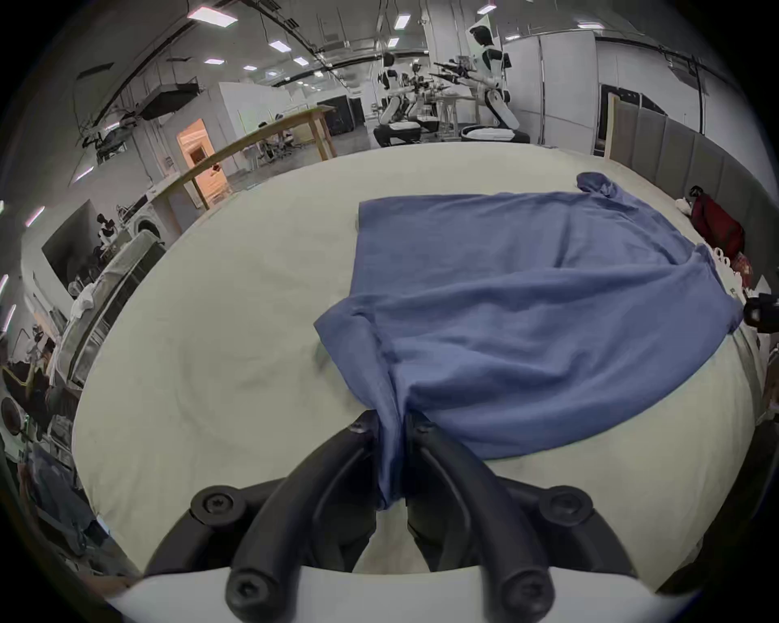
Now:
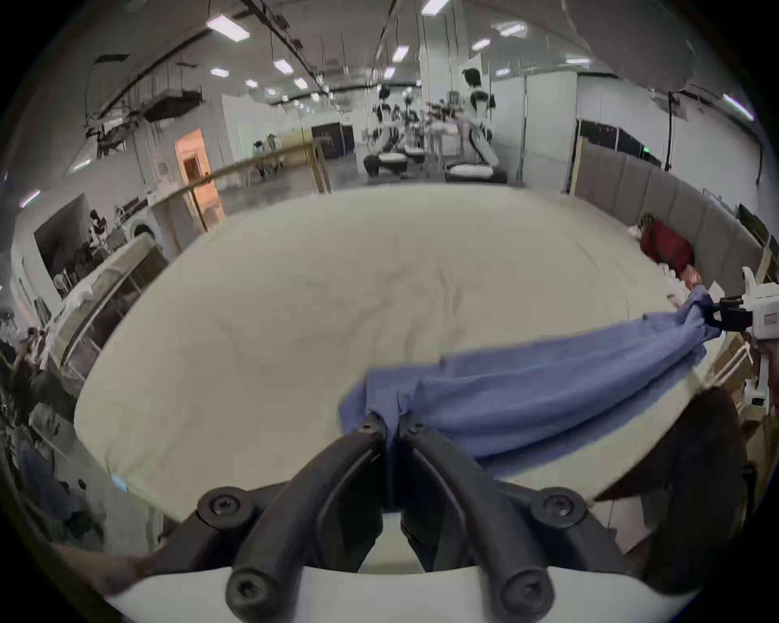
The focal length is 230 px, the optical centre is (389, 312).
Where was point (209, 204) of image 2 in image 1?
[219, 191]
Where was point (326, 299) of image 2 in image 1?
[288, 306]
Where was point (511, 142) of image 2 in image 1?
[530, 108]
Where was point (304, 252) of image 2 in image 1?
[279, 232]
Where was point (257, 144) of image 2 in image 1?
[261, 125]
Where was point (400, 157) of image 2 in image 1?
[412, 125]
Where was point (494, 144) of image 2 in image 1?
[513, 107]
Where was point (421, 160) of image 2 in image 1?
[435, 127]
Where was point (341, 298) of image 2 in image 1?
[310, 304]
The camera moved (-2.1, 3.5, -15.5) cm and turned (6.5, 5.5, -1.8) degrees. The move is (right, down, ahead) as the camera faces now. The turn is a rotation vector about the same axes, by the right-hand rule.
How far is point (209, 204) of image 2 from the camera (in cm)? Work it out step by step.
Match in image 1: (219, 191)
Lens distortion: too large to triangulate
Depth by eye ≈ 457.5 cm
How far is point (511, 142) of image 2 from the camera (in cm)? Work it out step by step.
Match in image 1: (530, 108)
Lens distortion: too large to triangulate
Depth by eye ≈ 260.1 cm
